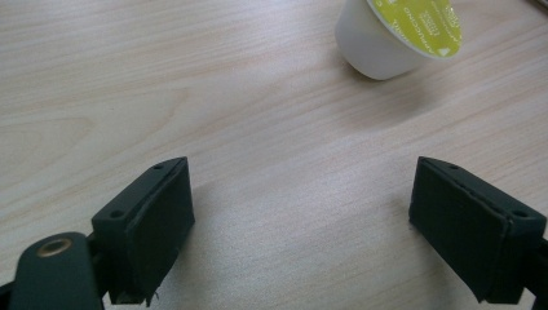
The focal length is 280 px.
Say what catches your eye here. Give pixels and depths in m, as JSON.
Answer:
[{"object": "single white pod", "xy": [393, 31], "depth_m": 0.103}]

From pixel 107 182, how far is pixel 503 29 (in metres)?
0.220

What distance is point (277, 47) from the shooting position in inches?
5.95

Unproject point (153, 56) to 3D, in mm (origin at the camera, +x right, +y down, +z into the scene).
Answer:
(-64, -52, 148)

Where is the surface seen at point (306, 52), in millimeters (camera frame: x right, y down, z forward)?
(17, -55, 149)

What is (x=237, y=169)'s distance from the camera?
116 millimetres

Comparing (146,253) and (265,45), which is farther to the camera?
(265,45)

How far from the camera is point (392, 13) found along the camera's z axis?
10.4cm

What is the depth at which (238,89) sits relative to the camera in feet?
0.448

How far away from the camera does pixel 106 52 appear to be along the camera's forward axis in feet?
0.489

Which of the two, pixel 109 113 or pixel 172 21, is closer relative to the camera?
pixel 109 113

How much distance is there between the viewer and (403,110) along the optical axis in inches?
5.16

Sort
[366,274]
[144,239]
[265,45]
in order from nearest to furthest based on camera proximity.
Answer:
[144,239] < [366,274] < [265,45]

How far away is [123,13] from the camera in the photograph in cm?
16.5

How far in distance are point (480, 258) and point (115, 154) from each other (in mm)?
129

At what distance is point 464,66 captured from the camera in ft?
0.476

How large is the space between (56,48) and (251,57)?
10.6 cm

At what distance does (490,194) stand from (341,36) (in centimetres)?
9.0
